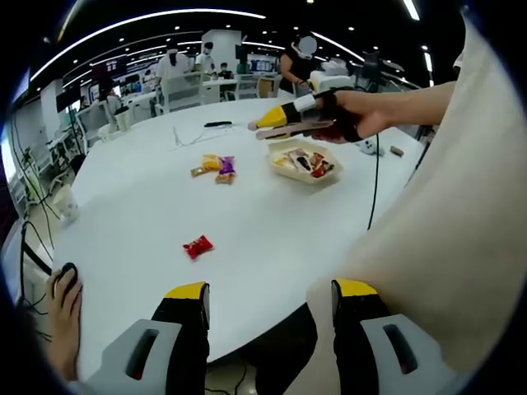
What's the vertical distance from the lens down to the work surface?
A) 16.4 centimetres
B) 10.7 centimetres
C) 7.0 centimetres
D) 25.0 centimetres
D
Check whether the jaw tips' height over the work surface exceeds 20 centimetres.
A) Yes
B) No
B
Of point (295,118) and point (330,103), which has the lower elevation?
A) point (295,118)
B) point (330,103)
A
